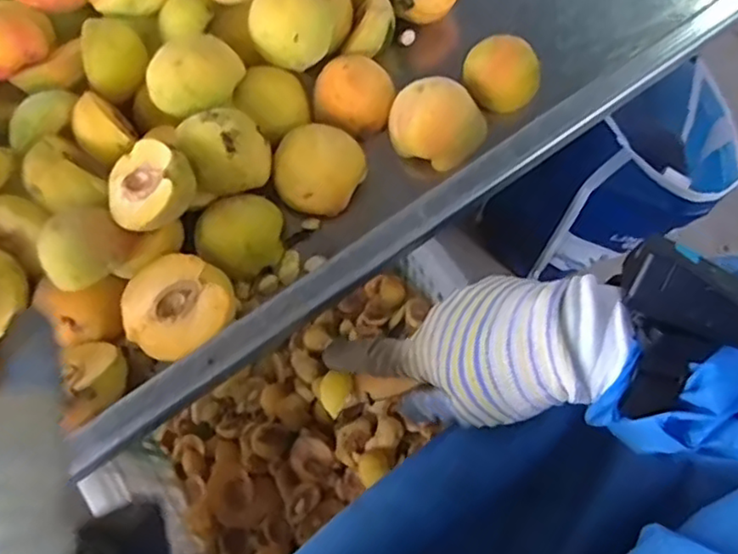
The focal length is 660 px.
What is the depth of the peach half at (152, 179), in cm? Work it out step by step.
Opposite edges: (148, 136), (148, 232)
Actual size ≈ 6.2 cm
Size in the image = 232 - 136 = 96 px
Depth = focal length × actual size / size in the image = 660 × 6.2 / 96 = 42.6 cm
